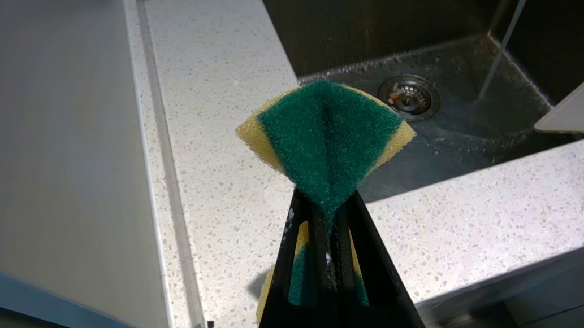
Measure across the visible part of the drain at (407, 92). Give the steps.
Physical size ≈ 11.4 cm
Opposite edges: (389, 78), (434, 114)
Size in pixels = √((434 − 389)² + (114 − 78)²) = 58 px
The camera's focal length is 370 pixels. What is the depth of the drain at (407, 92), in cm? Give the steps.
Depth = focal length × physical size / size in pixels = 370 × 11.4 / 58 = 72.7 cm
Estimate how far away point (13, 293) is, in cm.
13.8
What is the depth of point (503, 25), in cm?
74.7
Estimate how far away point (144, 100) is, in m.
0.361
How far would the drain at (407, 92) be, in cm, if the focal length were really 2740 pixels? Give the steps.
Depth = focal length × physical size / size in pixels = 2740 × 11.4 / 58 = 538.6 cm
